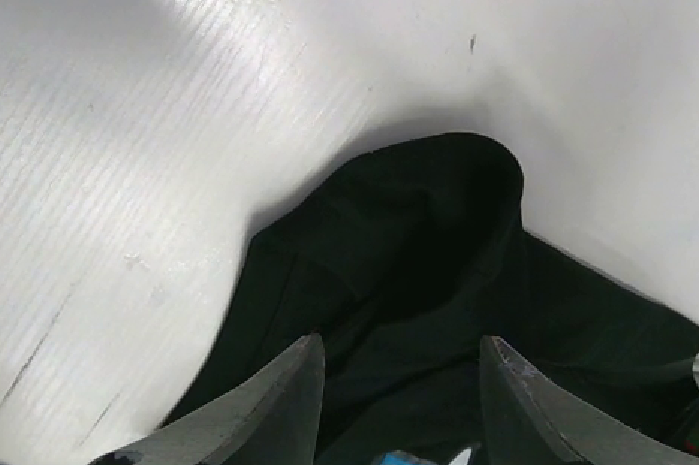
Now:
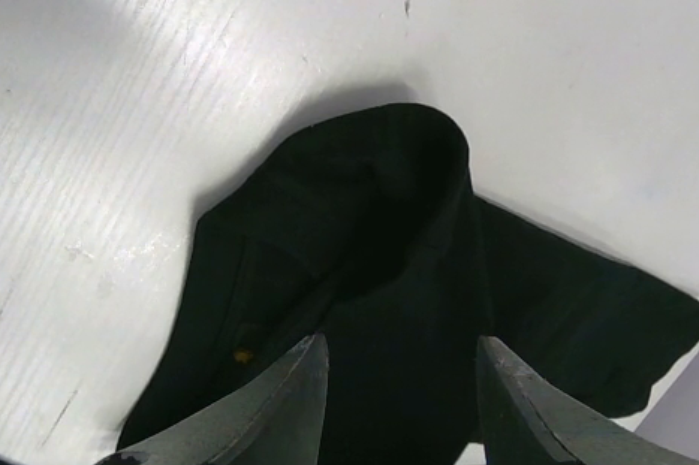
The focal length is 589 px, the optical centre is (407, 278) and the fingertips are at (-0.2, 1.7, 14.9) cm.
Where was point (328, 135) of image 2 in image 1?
[384, 159]
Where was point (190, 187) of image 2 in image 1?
[249, 205]
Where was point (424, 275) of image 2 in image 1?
[469, 303]
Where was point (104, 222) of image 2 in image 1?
[163, 234]
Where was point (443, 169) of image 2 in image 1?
[496, 196]
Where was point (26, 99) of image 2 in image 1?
[105, 114]
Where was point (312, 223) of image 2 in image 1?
[361, 245]
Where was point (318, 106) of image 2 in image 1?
[379, 133]
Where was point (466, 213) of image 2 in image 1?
[515, 243]
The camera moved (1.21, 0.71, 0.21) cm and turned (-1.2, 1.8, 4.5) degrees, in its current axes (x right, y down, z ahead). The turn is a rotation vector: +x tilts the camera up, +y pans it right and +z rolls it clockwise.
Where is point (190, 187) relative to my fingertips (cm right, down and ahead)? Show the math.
Match in image 1: (249, 205)
Lens distortion: small
With the camera's turn undone = (249, 205) rotated by (1.2, -1.8, -4.5) degrees = (223, 205)
Parallax in x = 223 - 190 = 33 px
Pixels from centre = 223 - 407 = -184 px
Depth = (focal length * move right - pixels from centre * move ahead) / parallax = (589 * 1.21 - (-184) * 0.21) / 33 = (712.69 - (-38.64)) / 33 = 751.33 / 33 = 22.8 cm
Right of the camera = (x - centre x) * depth / focal length = (190 - 407) * 22.8 / 589 = -8.4 cm
Down from the camera = (y - centre y) * depth / focal length = (187 - 278) * 22.8 / 589 = -3.5 cm
Offset = (right, down, depth) - fingertips = (-8.4, -3.5, 22.8) - (-0.2, 1.7, 14.9) = (-8.2, -5.2, 7.9) cm
Would the fingertips close on that exact spot? no
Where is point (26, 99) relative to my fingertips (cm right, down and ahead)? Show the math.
Match in image 1: (105, 114)
Lens distortion: small
With the camera's turn undone = (105, 114) rotated by (1.2, -1.8, -4.5) degrees = (67, 123)
Parallax in x = 67 - 26 = 41 px
Pixels from centre = 67 - 407 = -340 px
Depth = (focal length * move right - pixels from centre * move ahead) / parallax = (589 * 1.21 - (-340) * 0.21) / 41 = (712.69 - (-71.4)) / 41 = 784.09 / 41 = 19.1 cm
Right of the camera ≈ -12.5 cm
Down from the camera ≈ -5.9 cm
Offset = (right, down, depth) - fingertips = (-12.5, -5.9, 19.1) - (-0.2, 1.7, 14.9) = (-12.3, -7.6, 4.2) cm
Would the fingertips close on that exact spot? no
